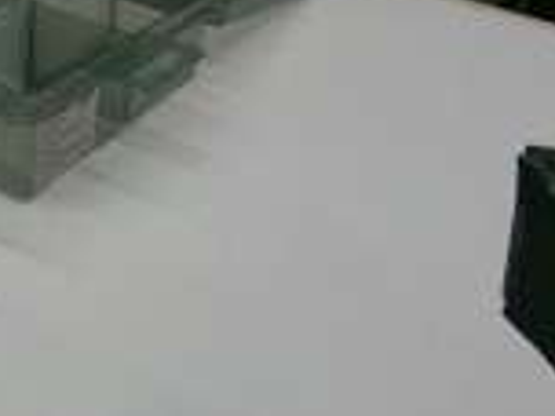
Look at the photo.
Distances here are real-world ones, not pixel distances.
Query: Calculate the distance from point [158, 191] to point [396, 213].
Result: 8.5 cm
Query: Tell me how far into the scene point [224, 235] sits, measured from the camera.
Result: 26.2 cm
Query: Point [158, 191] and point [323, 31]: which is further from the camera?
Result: Point [323, 31]
